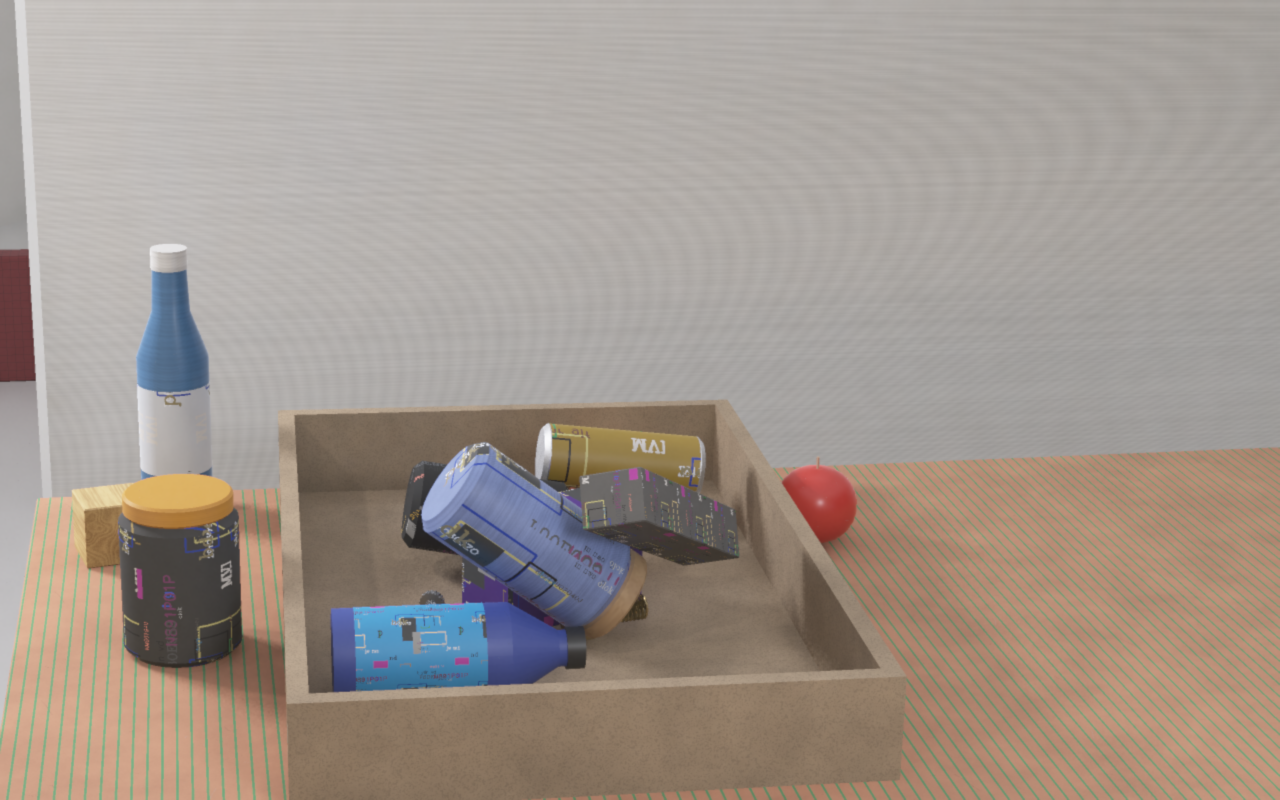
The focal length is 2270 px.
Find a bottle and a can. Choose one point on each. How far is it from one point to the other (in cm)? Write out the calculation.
Bottle: pixel (173, 376), depth ≈ 189.0 cm
Can: pixel (617, 452), depth ≈ 184.9 cm
Offset across the image ≈ 37.5 cm
Depth offset = 189.0 - 184.9 = 4.1 cm
Total distance = √(offset across the image² + depth offset²) = √(37.5² + 4.1²) = 37.7 cm
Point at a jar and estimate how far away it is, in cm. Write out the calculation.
Pixel: (532, 540)
Edge pixels: (440, 476), (630, 607)
Span in pixels = √((630 - 440)² + (607 - 476)²) = 231 px
True span ≈ 16.3 cm
Depth = focal length · true span / span in pixels = 2270 · 16.3 / 231 = 160.2 cm
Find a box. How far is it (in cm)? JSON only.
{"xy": [658, 516], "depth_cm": 156.0}
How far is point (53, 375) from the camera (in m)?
2.304
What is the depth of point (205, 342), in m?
2.324
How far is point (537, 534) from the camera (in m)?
1.577
